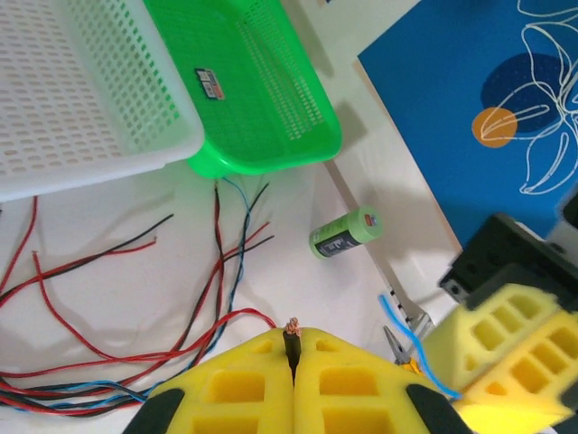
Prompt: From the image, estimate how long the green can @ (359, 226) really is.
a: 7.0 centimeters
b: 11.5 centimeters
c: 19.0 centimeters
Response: b

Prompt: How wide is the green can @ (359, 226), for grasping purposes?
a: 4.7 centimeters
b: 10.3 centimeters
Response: a

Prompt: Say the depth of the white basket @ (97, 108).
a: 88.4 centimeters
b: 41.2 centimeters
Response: b

